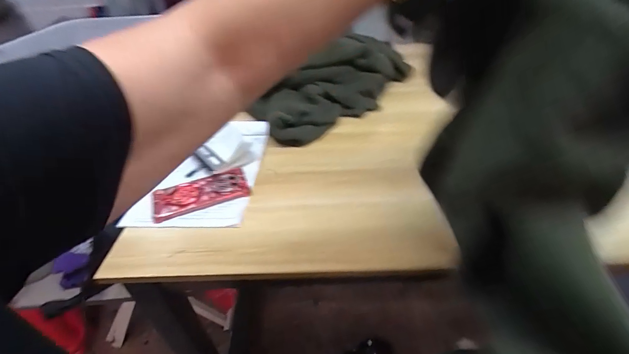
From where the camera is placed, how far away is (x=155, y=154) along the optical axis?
204 mm

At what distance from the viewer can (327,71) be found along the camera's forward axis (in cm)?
75.0

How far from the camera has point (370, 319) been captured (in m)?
1.048

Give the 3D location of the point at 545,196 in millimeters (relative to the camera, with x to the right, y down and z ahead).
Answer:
(204, 17, 271)

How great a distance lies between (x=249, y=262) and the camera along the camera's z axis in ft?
1.466

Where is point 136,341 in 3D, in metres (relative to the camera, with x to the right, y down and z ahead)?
(-0.613, 0.564, 1.059)

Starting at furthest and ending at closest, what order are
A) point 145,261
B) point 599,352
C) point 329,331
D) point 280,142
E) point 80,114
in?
point 329,331 > point 280,142 > point 145,261 > point 599,352 > point 80,114

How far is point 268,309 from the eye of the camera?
1129 mm

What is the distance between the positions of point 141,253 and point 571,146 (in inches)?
21.19

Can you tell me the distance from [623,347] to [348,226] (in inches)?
12.74

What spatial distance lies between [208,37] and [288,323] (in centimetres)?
107.7

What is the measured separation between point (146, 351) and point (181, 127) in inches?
44.86

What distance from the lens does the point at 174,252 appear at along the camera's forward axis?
0.466m

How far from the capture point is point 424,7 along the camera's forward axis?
1.152 feet

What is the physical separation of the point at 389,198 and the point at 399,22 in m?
0.274

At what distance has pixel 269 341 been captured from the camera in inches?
41.76

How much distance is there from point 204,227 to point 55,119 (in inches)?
14.58

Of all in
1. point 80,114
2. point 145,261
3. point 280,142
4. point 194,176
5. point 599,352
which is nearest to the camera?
point 80,114

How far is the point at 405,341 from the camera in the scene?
966mm

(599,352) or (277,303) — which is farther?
(277,303)

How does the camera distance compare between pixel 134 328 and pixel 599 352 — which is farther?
pixel 134 328

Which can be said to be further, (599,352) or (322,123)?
(322,123)

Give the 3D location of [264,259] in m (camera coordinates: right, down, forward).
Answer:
(-0.073, 0.121, 0.450)
